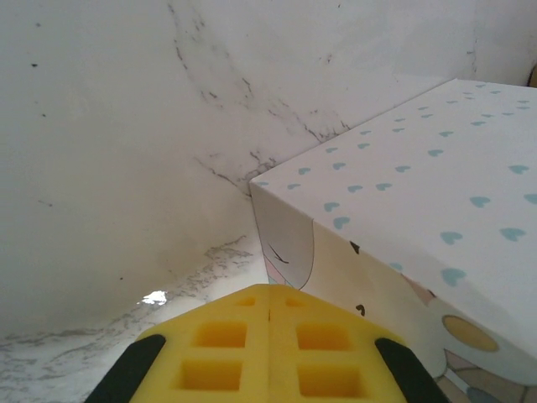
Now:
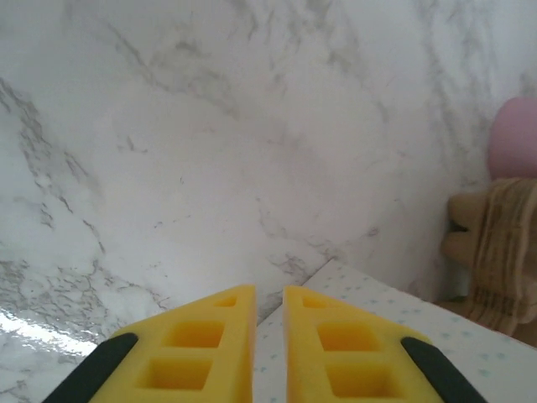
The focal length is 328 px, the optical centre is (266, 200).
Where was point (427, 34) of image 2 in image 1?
out of view
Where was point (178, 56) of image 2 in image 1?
out of view
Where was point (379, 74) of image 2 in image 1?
out of view
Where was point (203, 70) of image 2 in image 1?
out of view
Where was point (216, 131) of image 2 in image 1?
out of view
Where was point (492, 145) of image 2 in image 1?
out of view
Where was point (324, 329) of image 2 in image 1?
on the gripper
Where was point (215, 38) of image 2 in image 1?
out of view
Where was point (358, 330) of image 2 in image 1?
on the gripper
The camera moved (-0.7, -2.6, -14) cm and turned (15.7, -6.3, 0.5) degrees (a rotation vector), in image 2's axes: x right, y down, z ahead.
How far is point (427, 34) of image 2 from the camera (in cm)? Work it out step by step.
Match in image 1: out of view, so can't triangulate
Depth by eye ≈ 27.5 cm
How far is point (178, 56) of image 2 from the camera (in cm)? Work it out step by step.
Match in image 1: out of view, so can't triangulate
Depth by eye ≈ 17.6 cm
